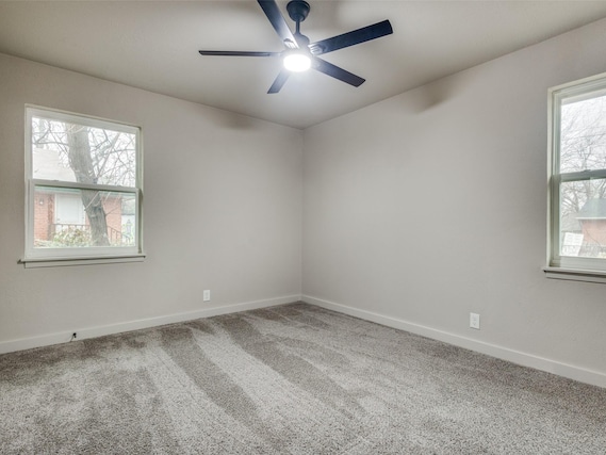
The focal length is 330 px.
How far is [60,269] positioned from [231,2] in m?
2.71

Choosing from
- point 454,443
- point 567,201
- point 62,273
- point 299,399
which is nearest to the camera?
point 454,443

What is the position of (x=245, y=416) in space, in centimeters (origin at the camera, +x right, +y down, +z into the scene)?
(-33, 109, 191)

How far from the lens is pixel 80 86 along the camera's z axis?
3.15 m

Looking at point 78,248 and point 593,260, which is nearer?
point 593,260

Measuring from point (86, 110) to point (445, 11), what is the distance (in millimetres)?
3196

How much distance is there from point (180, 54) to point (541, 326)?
3634mm

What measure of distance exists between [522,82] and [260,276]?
347cm

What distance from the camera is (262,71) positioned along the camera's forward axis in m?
3.06

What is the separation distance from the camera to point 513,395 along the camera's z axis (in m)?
2.15

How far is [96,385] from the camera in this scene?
227cm

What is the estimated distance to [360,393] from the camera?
2.18m

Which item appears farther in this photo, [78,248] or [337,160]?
[337,160]

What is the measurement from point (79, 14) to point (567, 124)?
3.64m

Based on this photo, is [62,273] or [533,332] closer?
[533,332]

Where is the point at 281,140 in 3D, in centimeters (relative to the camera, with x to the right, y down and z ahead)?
(-30, -123, 465)

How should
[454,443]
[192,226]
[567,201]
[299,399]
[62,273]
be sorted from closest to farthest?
[454,443] → [299,399] → [567,201] → [62,273] → [192,226]

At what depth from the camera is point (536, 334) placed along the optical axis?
2579 millimetres

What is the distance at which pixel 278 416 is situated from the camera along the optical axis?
6.29ft

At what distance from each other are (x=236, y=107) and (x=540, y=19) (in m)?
2.96

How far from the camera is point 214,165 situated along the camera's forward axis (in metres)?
4.01

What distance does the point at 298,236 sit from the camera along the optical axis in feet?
15.9

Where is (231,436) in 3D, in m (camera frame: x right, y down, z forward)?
(-0.37, 1.09, 1.73)
